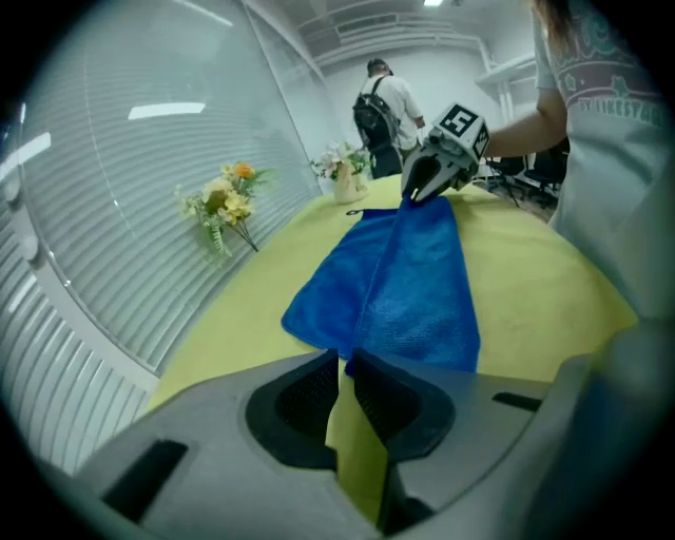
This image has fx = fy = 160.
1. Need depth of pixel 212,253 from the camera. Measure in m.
~0.299 m.
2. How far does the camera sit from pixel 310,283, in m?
~0.201 m.
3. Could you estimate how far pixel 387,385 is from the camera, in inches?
~2.7 in.
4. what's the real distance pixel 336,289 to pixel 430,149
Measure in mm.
~306 mm.
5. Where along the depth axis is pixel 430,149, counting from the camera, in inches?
~9.1 in.
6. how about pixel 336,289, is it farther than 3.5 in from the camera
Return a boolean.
True
